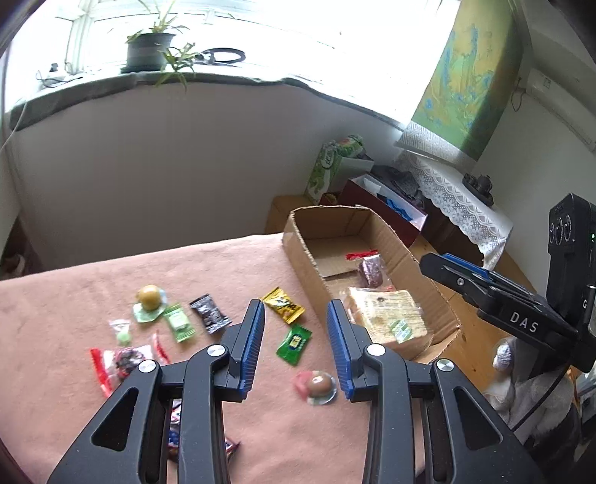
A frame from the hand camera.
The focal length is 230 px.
Seen from the camera, of the point at (424, 346) and the point at (229, 388) the further one is the point at (424, 346).
The slick green candy @ (294, 342) sits 24 centimetres from the camera.
The range from the camera to the point at (255, 240) is 35 centimetres.
